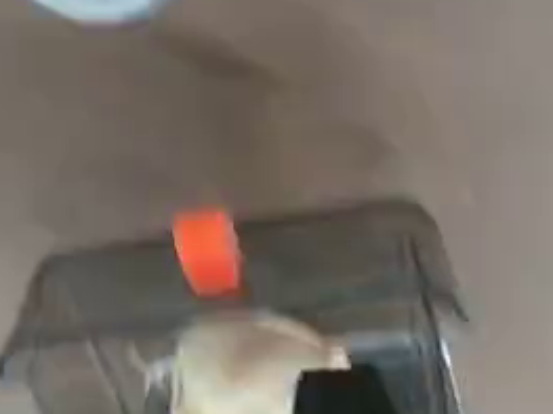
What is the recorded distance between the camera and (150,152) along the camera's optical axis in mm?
296

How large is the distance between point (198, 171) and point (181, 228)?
81 mm

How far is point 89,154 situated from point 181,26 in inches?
2.51

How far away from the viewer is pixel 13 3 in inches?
10.18

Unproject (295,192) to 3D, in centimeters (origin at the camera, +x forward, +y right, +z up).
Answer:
(30.7, 0.6, 0.6)

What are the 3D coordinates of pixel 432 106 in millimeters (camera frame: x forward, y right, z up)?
(284, 53, 35)

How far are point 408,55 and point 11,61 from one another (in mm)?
136

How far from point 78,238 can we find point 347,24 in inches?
5.39

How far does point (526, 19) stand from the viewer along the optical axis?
0.265m

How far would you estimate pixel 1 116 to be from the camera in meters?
0.286

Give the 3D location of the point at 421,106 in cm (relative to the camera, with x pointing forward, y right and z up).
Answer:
(28.4, 4.9, 3.5)

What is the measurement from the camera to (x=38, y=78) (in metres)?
0.276

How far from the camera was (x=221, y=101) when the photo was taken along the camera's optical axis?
0.283 m

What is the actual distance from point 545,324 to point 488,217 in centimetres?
6.2

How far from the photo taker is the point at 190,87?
27.9cm

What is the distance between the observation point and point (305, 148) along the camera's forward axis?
295mm

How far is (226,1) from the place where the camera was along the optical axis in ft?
0.850

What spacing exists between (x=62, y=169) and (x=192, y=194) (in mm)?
50
